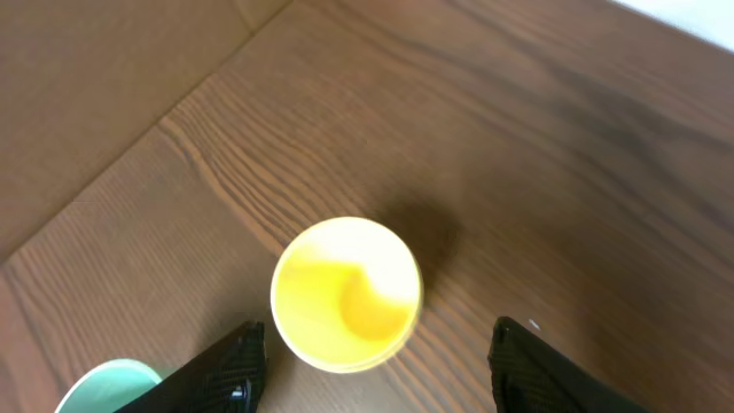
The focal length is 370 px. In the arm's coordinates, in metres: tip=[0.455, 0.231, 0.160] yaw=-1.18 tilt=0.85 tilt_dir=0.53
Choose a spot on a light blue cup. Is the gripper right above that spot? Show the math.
Light blue cup: pixel (120, 379)
Going straight down, the gripper lands at: (395, 346)
Gap right in the picture ≈ -0.157 m
Gap up in the picture ≈ -0.019 m
Picture right, in the arm's axes = (cos(yaw), sin(yaw)) = (cos(-1.18), sin(-1.18)) = (0.381, -0.925)
Picture up, in the arm's axes = (-sin(yaw), cos(yaw)) = (0.925, 0.381)
Move = gap right * picture right + gap up * picture up = -0.157 * (0.381, -0.925) + (-0.019) * (0.925, 0.381) = (-0.077, 0.138) m
New position = tip + move = (0.455, 0.231) + (-0.077, 0.138) = (0.378, 0.369) m
Length of the move = sqrt((-0.077)^2 + 0.138^2) = 0.158 m
Lined up (within 0.02 m)? 0.158 >= 0.02, so no
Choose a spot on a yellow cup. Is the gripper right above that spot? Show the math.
Yellow cup: pixel (348, 285)
Going straight down, the gripper lands at: (395, 346)
Gap right in the picture ≈ -0.040 m
Gap up in the picture ≈ 0.042 m
Picture right, in the arm's axes = (cos(yaw), sin(yaw)) = (cos(-1.18), sin(-1.18)) = (0.381, -0.925)
Picture up, in the arm's axes = (-sin(yaw), cos(yaw)) = (0.925, 0.381)
Move = gap right * picture right + gap up * picture up = -0.040 * (0.381, -0.925) + 0.042 * (0.925, 0.381) = (0.024, 0.053) m
New position = tip + move = (0.455, 0.231) + (0.024, 0.053) = (0.479, 0.284) m
Length of the move = sqrt(0.024^2 + 0.053^2) = 0.058 m
Lined up (within 0.02 m)? 0.058 >= 0.02, so no
